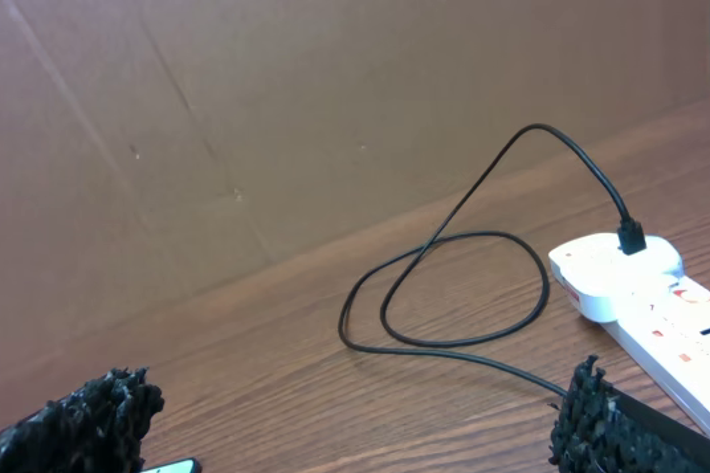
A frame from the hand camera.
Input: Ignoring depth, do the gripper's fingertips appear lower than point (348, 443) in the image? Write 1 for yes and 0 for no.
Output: 0
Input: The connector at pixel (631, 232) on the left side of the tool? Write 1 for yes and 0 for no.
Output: 0
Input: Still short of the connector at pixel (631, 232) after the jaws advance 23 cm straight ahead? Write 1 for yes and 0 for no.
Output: 0
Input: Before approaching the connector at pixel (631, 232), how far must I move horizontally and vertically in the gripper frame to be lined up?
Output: 17.6 cm to the right / 4.2 cm down
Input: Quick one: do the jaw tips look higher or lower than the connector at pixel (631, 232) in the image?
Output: lower
